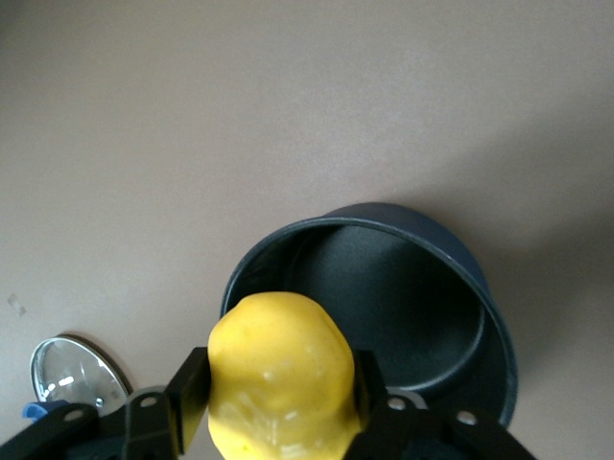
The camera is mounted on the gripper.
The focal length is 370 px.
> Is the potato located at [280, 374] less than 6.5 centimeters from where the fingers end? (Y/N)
Y.
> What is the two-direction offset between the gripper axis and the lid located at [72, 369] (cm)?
Move the gripper 26.2 centimeters left and 13.1 centimeters down.
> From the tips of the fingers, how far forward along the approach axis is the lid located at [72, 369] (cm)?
Estimated 25.3 centimeters.
